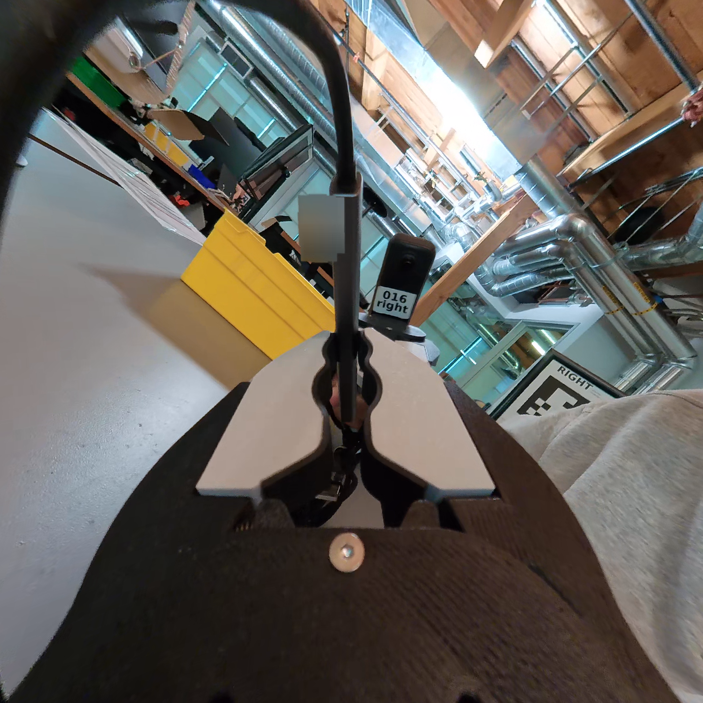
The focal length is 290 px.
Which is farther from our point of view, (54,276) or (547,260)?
(547,260)

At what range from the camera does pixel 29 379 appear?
0.128m

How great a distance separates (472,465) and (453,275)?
3.159 metres

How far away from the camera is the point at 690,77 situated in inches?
58.58

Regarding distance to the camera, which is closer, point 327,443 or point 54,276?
point 327,443

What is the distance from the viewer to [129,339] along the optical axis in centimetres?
20.1

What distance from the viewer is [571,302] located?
331.2 cm

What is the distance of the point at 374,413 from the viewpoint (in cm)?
8.2

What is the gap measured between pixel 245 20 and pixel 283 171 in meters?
5.532

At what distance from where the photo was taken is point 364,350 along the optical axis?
119 mm

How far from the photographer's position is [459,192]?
4505 millimetres

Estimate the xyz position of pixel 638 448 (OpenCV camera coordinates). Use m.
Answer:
(0.279, 0.094, 0.286)

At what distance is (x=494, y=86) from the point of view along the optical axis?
7.321 ft

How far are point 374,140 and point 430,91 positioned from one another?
2.258m

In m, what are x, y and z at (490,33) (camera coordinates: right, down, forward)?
(1.047, -2.404, 2.229)

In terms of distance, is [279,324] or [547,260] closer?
[279,324]

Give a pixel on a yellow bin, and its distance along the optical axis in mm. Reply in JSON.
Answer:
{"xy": [251, 289], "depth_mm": 365}

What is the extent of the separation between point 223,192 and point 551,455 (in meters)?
4.221
